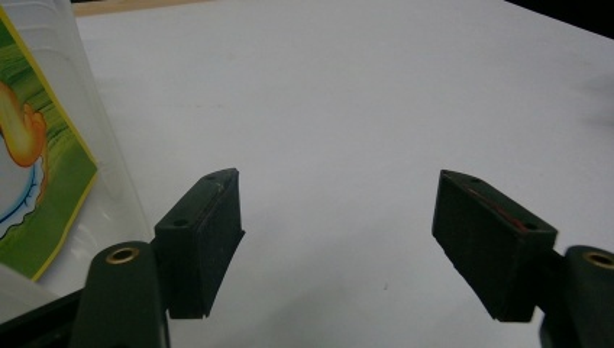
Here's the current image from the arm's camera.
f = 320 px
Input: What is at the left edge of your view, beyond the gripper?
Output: It is a translucent, plastic-looking container with a colourful, mostly green printed label.
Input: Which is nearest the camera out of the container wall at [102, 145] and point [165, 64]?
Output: The container wall at [102, 145].
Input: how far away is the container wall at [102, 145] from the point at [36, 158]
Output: 6.4 cm.
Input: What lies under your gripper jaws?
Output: A plain white tabletop lies under the jaws.
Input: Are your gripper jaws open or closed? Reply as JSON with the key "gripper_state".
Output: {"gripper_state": "open"}
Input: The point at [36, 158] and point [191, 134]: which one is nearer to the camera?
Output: The point at [36, 158].
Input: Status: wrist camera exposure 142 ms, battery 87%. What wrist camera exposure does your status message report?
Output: 142 ms
